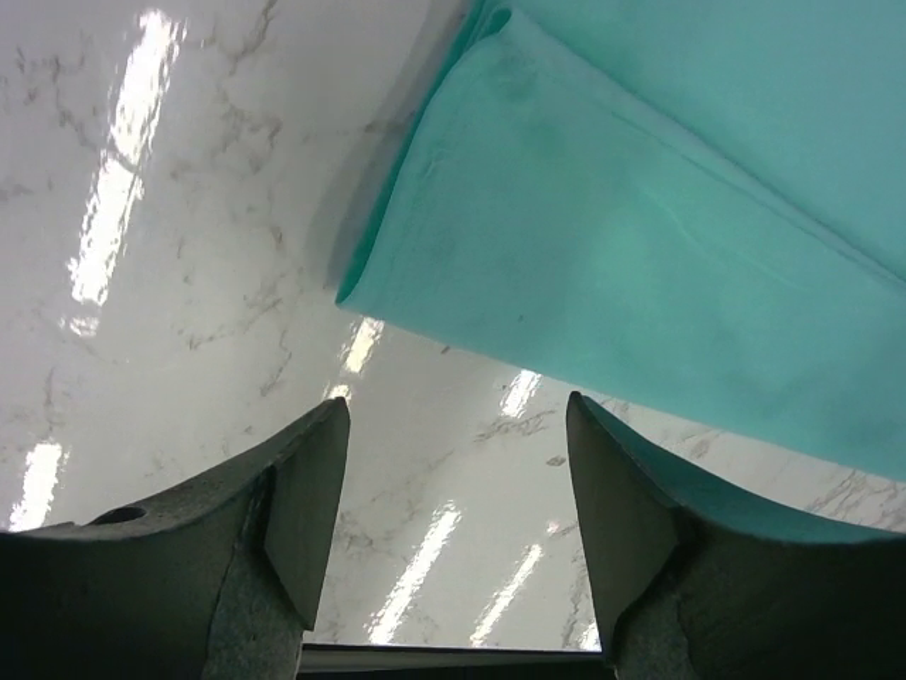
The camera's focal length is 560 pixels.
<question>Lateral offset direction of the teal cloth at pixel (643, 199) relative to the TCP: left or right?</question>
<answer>That's right.</answer>
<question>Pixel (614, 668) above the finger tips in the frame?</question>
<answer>No.</answer>
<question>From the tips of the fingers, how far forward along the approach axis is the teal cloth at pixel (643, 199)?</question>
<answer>Something like 106 millimeters.</answer>
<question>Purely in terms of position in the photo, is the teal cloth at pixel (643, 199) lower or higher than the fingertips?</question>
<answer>In the photo, the teal cloth at pixel (643, 199) appears higher than the fingertips.</answer>
